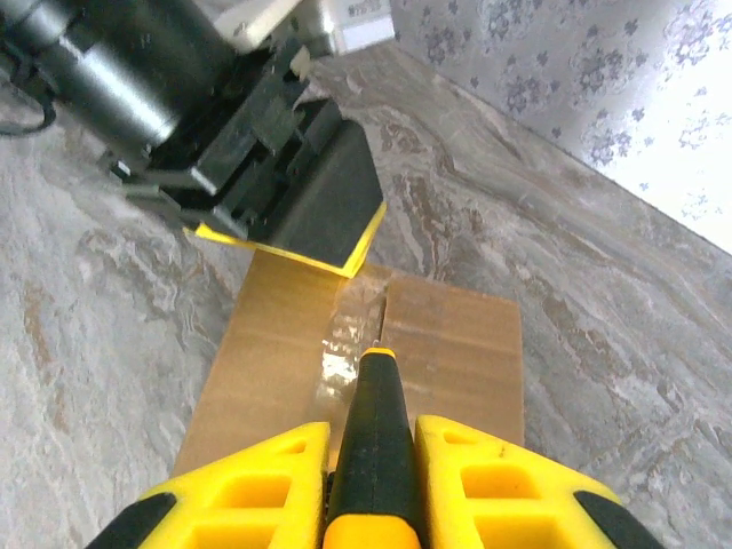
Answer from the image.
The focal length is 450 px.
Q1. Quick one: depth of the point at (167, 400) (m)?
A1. approximately 0.319 metres

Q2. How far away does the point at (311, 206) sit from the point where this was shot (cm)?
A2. approximately 15.8 centimetres

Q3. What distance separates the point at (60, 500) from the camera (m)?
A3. approximately 0.279 metres

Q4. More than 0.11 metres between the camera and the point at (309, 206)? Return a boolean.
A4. true

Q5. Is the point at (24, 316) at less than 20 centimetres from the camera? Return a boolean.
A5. false

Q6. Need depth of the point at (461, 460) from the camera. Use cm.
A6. approximately 7.4 centimetres

